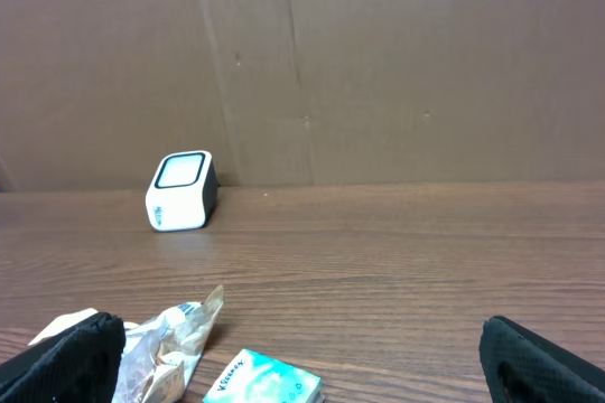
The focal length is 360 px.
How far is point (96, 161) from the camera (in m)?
0.77
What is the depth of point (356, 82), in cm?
56.2
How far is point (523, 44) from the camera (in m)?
0.48
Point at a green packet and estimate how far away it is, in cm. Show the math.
Location: (258, 380)
Opposite edges: (220, 376), (317, 376)
Size in the image = 317 − 220 = 97 px
Real size ≈ 7.5 cm
Depth = focal length × real size / size in the image = 360 × 7.5 / 97 = 27.8 cm
